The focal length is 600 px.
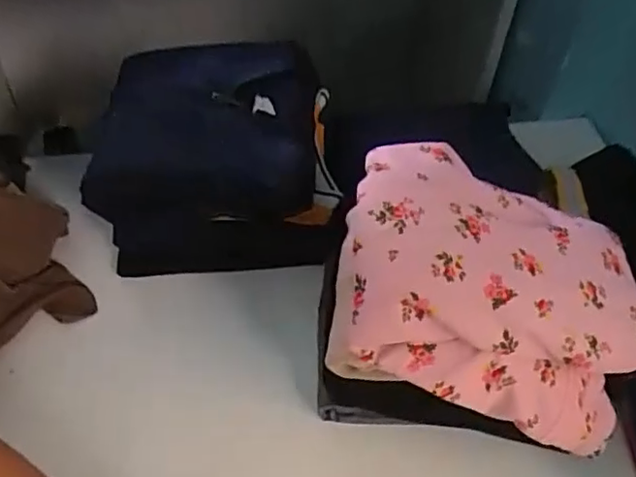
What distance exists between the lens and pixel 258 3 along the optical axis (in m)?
0.798

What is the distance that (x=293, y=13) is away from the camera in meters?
0.840

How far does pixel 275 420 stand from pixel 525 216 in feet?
1.131

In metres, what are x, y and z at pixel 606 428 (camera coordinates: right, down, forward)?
(0.235, 0.155, 0.485)

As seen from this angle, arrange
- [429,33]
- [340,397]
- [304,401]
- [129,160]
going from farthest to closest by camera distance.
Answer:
[429,33] → [304,401] → [129,160] → [340,397]

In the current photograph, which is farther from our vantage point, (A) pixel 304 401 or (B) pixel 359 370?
(A) pixel 304 401

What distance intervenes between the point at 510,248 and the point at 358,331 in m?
0.138

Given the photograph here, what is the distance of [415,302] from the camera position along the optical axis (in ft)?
1.422

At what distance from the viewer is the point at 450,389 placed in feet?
1.510

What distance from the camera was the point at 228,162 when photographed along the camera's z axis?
593 mm

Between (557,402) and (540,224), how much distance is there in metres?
0.145

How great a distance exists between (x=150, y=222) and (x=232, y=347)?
0.164 metres

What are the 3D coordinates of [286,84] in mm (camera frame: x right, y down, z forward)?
(-34, -165, 651)

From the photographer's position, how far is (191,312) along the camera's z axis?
68.1cm

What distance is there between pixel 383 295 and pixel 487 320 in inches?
3.10

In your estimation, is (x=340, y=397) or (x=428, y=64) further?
(x=428, y=64)

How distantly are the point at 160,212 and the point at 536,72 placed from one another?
545 mm

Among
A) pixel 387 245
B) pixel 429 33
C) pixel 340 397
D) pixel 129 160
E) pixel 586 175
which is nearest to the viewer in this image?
pixel 387 245

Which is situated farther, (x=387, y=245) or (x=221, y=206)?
(x=221, y=206)

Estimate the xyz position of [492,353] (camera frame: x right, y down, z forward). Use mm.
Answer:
(131, 86, 448)

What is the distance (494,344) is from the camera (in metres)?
0.446

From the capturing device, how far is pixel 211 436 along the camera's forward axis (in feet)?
2.141

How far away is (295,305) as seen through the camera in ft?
2.210
